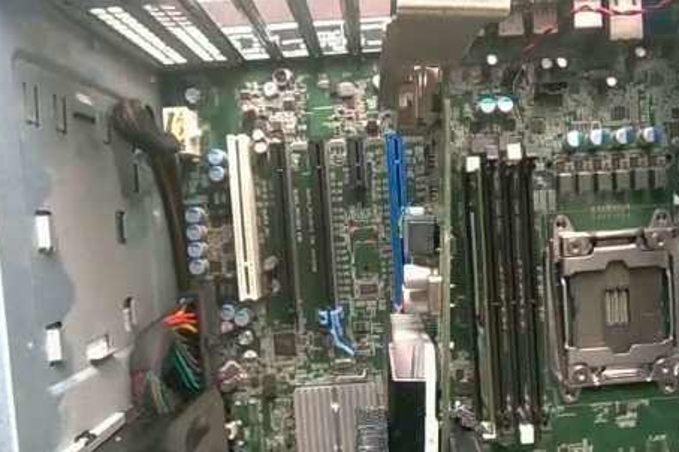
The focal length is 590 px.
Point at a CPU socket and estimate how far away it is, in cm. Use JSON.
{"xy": [615, 312], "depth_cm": 32.2}
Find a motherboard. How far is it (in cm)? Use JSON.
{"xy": [567, 219], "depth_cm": 32.1}
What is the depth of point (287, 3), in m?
0.23
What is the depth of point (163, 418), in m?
0.24
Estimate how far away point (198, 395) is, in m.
0.28
